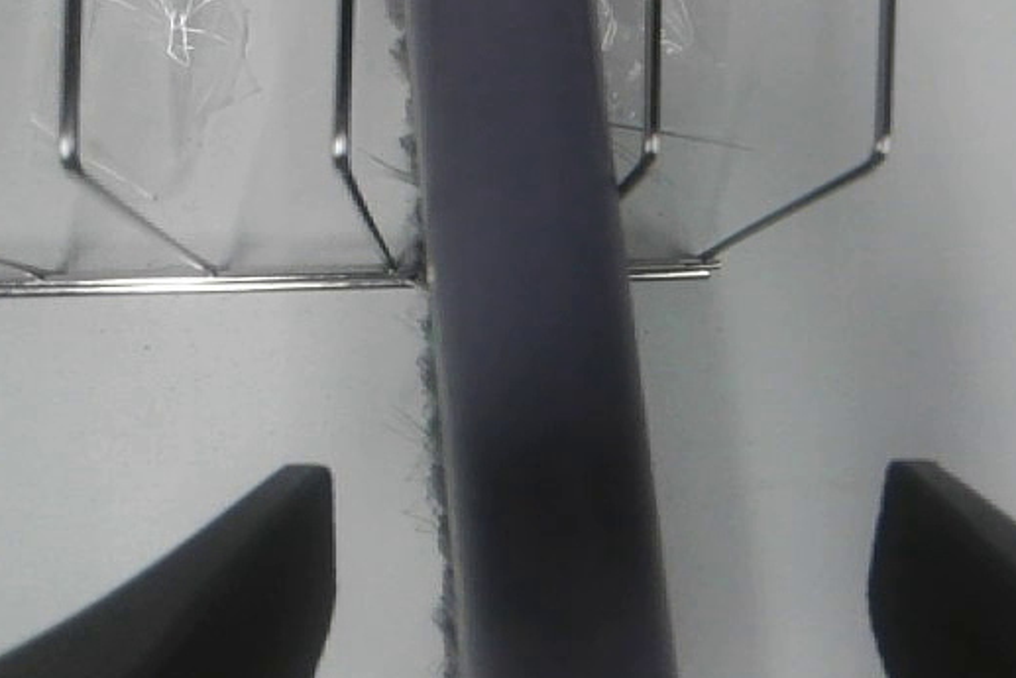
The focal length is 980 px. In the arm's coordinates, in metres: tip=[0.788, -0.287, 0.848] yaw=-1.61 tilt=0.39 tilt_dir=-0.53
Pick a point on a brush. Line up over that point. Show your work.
Brush: pixel (535, 431)
Spot straight below the gripper: (579, 499)
Offset right in the picture ≈ -0.006 m
Offset up in the picture ≈ 0.009 m
Picture right, in the arm's axes = (cos(yaw), sin(yaw)) = (cos(-1.61), sin(-1.61)) = (-0.039, -0.999)
Picture up, in the arm's axes = (-sin(yaw), cos(yaw)) = (0.999, -0.039)
Move = offset right · picture right + offset up · picture up = -0.006 · (-0.039, -0.999) + 0.009 · (0.999, -0.039) = (0.009, 0.006) m
New position = tip + move = (0.788, -0.287) + (0.009, 0.006) = (0.797, -0.281) m
Length of the move = √(0.009² + 0.006²) = 0.011 m
Lined up already (within 0.02 m)? 0.011 < 0.02, so yes
